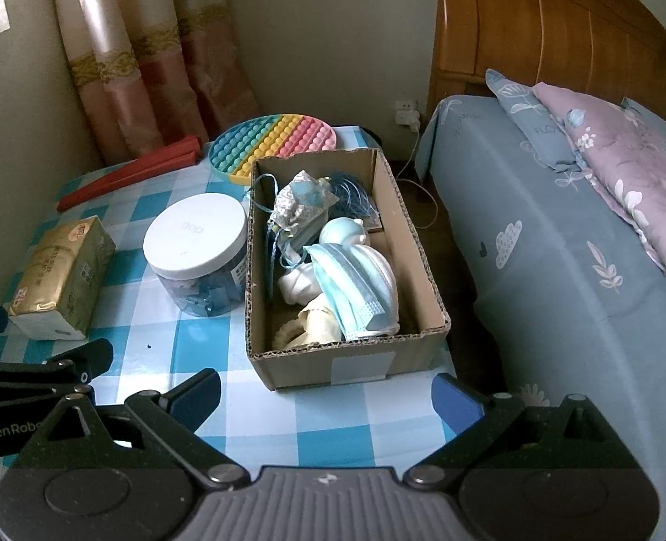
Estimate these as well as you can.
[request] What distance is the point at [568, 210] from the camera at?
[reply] 0.584 m.
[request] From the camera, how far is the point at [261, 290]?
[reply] 0.272 m.
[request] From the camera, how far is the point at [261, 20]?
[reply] 0.872 m.
